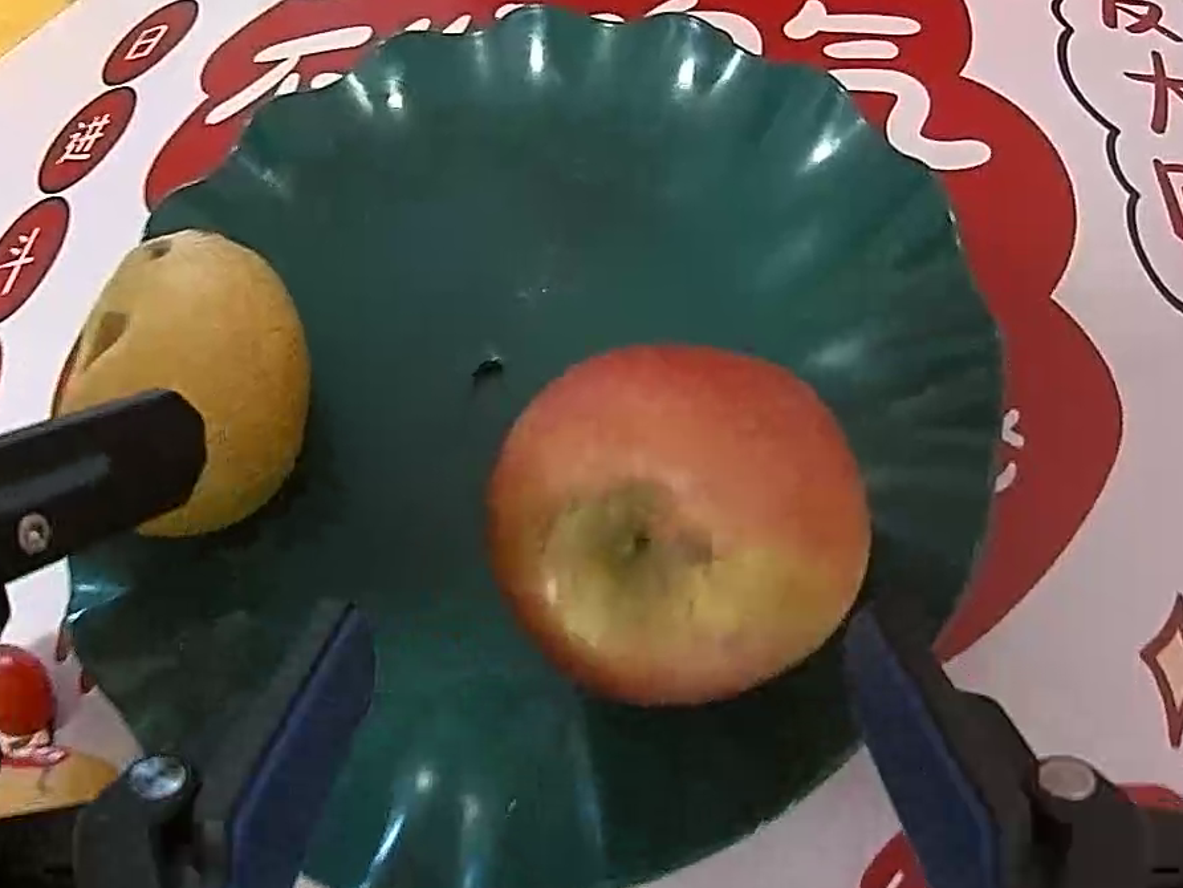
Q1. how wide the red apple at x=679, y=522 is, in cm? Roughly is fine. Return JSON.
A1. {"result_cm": 6}

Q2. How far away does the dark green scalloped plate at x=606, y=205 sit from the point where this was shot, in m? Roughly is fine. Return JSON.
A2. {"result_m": 0.22}

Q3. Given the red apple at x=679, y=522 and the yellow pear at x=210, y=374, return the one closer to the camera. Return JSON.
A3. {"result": "red apple"}

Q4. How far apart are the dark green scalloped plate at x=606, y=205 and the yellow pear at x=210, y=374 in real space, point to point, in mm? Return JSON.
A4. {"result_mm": 114}

